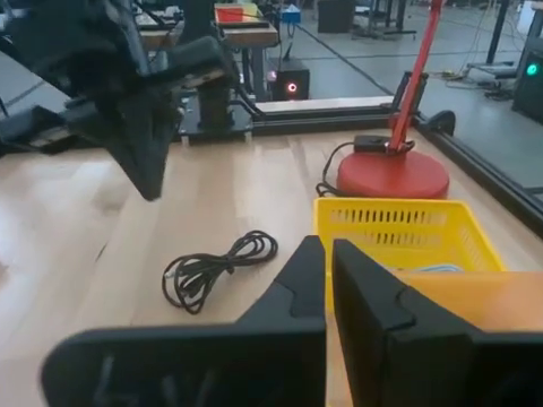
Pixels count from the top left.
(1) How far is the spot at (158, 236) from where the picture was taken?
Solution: 0.425 m
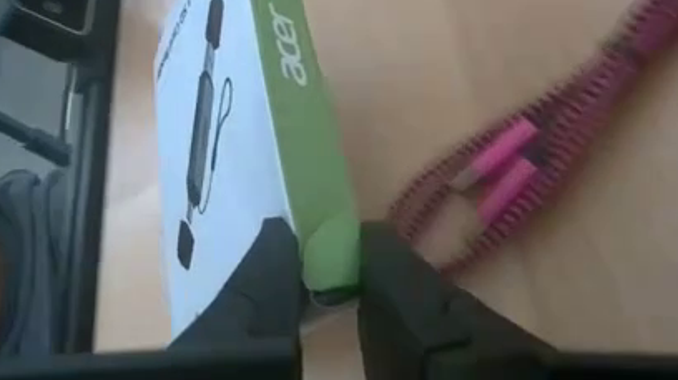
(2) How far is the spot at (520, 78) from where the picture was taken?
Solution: 0.155 m
